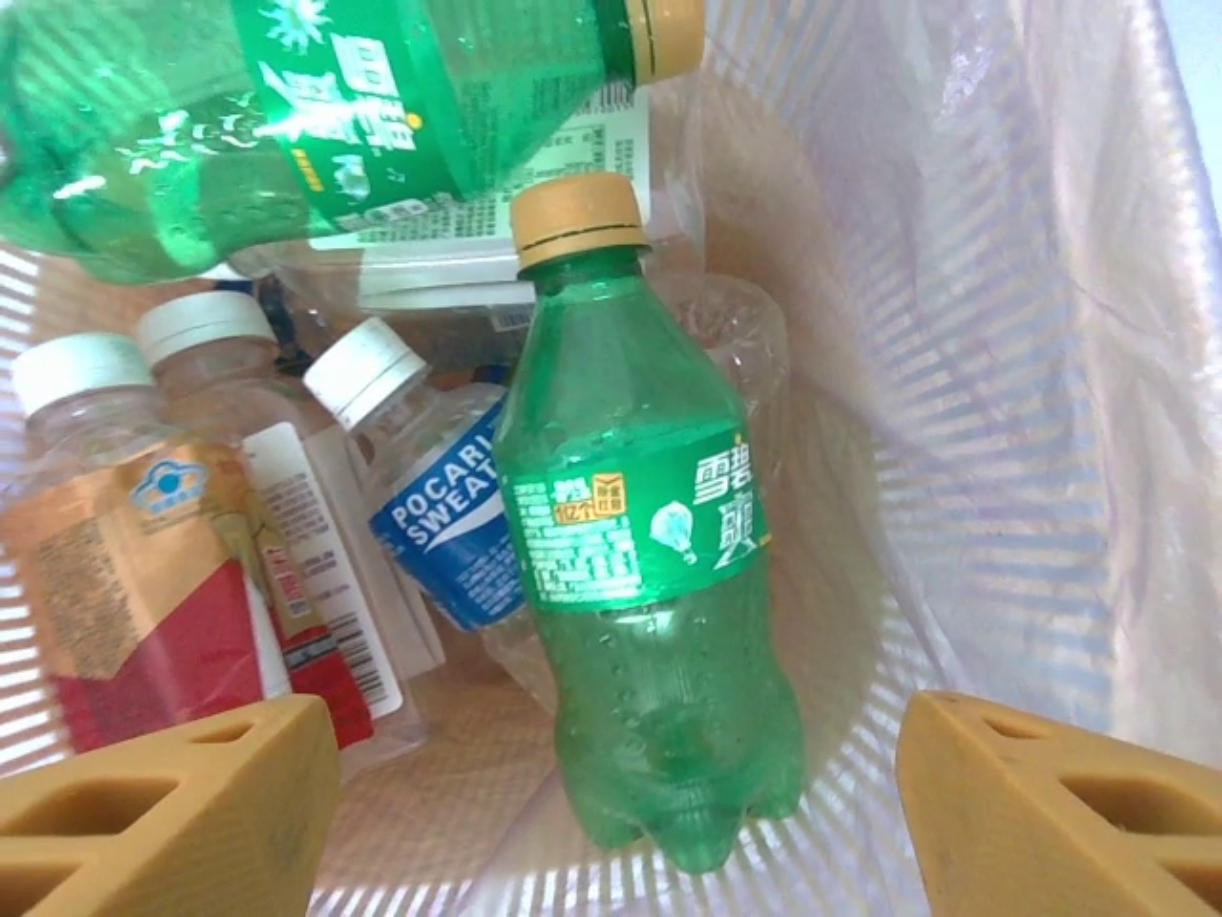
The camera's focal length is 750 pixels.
If the photo is cropped starting at the lower edge, would the bottle at (634, 511) be removed before the white ribbed cap at (197, 319)?
Answer:
Yes.
If the white ribbed cap at (197, 319) were slid straight up to the top edge of the photo, would it still be in the left half?
Answer:
Yes.
When painting this scene from back to front, would the white ribbed cap at (197, 319) be painted after the bottle at (634, 511)?
Answer:
No.
Suppose a toy car drives from the bin at (961, 182) straight to the photo's left side. Does it have to cross the middle of the photo?
Answer:
Yes.
Making a two-panel strip of the bottle at (634, 511) and the white ribbed cap at (197, 319) arranged as they are in the photo, which panel goes on the right, the white ribbed cap at (197, 319) or the bottle at (634, 511)?
Answer:
The bottle.
